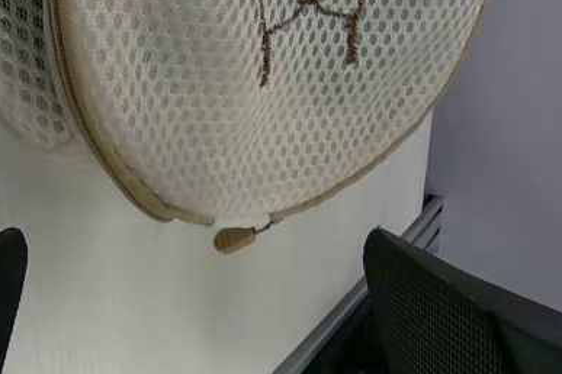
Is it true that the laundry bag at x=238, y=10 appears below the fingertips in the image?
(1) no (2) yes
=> 1
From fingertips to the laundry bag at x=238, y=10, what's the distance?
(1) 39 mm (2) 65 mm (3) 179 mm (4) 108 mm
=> 2
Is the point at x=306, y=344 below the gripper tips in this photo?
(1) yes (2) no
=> 1
